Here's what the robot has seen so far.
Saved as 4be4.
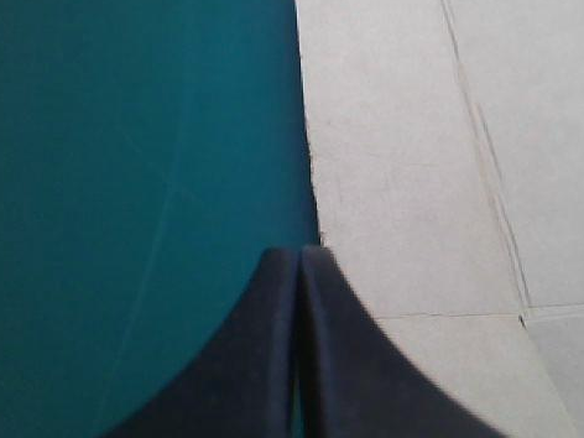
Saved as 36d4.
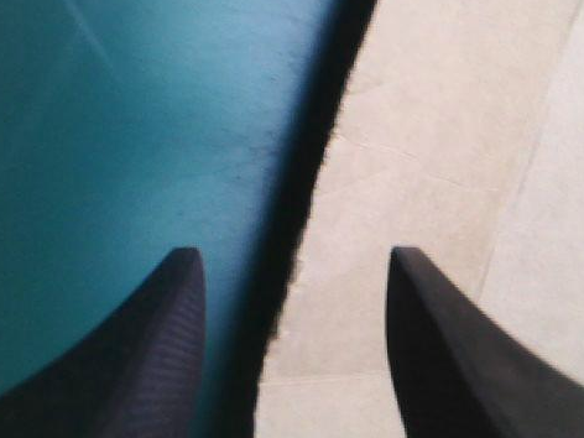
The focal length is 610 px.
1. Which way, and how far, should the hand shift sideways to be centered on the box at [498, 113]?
right 9 cm
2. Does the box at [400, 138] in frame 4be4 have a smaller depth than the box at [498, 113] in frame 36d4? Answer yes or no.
no
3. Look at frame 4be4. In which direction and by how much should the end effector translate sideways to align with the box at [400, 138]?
right 6 cm
